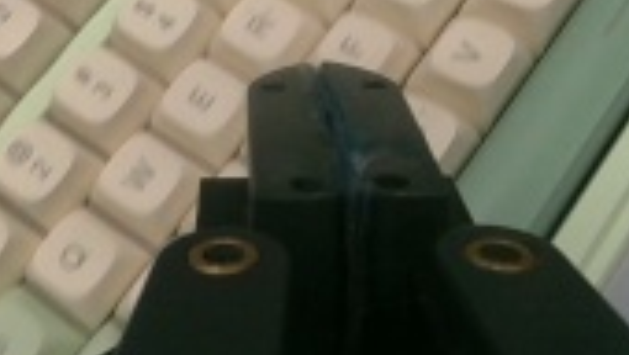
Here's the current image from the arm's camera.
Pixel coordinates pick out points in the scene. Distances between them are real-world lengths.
(1) What's the distance between the spot at <353, 186> and the spot at <538, 257>? Roughly is fine.
Solution: ~2 centimetres
(2) How far is the spot at <20, 42> away from the spot at <260, 205>? Roughly is fine.
Solution: My estimate is 9 centimetres.
(3) Quick one: depth of the spot at <260, 205>? Roughly is fine.
Solution: Estimated at 9 centimetres.
